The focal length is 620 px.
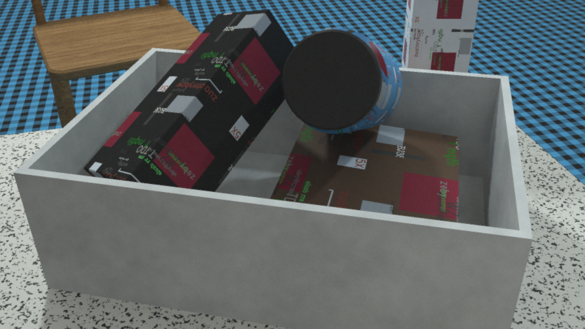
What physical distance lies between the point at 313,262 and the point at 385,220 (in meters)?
0.068

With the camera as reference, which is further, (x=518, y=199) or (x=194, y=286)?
(x=194, y=286)

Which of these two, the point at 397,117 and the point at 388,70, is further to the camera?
the point at 397,117

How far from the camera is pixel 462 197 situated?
641mm

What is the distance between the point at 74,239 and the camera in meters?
0.499

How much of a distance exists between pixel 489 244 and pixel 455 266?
3.0 centimetres

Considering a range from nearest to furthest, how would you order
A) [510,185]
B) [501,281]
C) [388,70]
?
[501,281] < [510,185] < [388,70]

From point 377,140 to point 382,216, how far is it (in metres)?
0.193

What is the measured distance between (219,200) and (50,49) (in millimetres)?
1444

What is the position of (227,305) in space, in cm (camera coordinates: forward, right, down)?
(49.9, -5.2, 11.3)

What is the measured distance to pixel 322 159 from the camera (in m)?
0.571

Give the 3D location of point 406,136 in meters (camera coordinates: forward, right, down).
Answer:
(0.615, 0.113, -0.028)

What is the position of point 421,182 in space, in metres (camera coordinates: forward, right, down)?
(0.548, 0.114, 0.016)

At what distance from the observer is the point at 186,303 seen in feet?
1.670

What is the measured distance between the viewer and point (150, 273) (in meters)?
0.499

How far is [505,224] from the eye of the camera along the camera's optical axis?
47.4 cm

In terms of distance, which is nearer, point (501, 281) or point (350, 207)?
point (501, 281)

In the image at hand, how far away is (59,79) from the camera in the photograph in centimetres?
158.9

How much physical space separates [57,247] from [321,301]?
222mm

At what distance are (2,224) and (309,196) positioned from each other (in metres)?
0.319

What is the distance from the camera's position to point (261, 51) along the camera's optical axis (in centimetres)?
54.3

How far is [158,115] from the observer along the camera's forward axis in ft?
1.687

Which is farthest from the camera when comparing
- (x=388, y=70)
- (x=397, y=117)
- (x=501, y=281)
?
(x=397, y=117)
